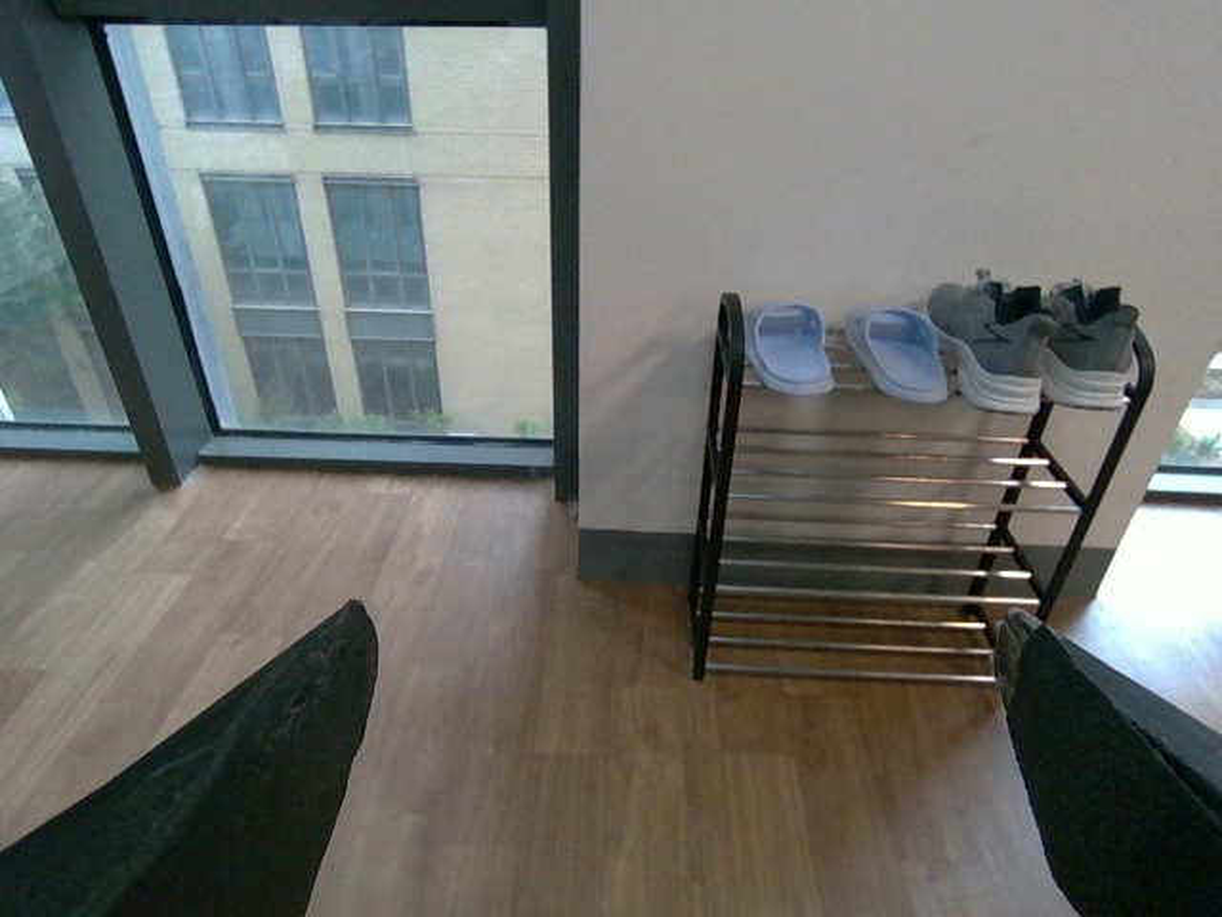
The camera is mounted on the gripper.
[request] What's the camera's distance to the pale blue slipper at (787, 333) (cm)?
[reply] Approximately 93.4 centimetres
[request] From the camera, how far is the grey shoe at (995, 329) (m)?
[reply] Approximately 0.842 metres
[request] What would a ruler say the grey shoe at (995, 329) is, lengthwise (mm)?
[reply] Approximately 160 millimetres
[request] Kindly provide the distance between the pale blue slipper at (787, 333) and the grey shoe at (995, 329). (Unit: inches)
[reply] Approximately 9.1 inches
